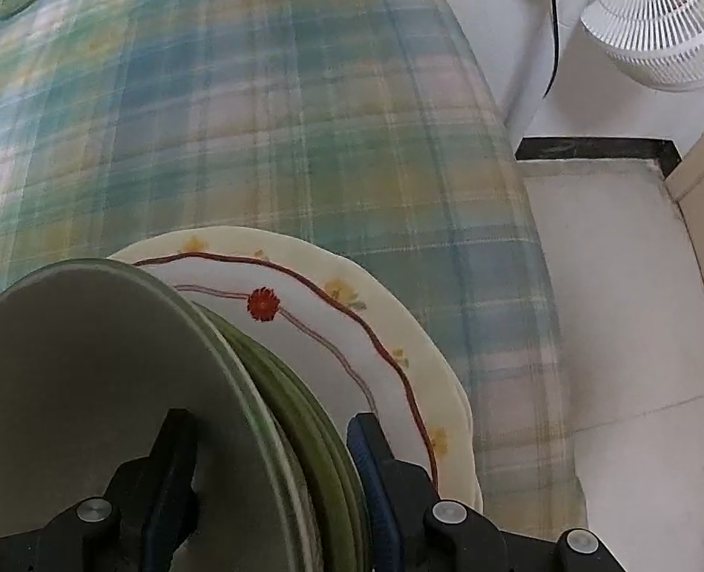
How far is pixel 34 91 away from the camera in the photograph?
0.27 metres

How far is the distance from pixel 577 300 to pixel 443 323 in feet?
2.82

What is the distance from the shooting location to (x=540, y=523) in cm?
17.2

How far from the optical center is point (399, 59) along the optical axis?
0.25m

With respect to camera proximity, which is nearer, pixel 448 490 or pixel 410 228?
pixel 448 490

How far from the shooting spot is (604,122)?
2.916 feet

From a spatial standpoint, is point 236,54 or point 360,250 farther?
point 236,54

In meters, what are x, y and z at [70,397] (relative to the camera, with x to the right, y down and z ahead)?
(-0.078, 0.031, 0.108)

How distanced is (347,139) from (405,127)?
0.03 metres

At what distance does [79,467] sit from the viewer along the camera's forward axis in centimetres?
11.2

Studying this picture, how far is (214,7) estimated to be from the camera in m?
0.28

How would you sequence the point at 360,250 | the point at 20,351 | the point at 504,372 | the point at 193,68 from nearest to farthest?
the point at 20,351
the point at 504,372
the point at 360,250
the point at 193,68

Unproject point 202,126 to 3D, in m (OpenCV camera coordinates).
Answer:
(-0.083, -0.094, 0.244)

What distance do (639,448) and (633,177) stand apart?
656 millimetres

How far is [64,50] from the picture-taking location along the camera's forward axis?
0.29 m

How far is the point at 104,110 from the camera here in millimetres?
256

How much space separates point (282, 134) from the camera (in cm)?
23.9

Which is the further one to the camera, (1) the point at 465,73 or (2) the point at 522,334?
(1) the point at 465,73

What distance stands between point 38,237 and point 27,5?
321mm

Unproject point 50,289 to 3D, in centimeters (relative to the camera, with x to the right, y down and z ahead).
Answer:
(-7.0, 0.0, 9.0)

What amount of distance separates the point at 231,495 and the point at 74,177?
232mm

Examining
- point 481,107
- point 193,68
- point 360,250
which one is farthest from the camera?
point 193,68

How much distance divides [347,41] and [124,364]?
0.791ft
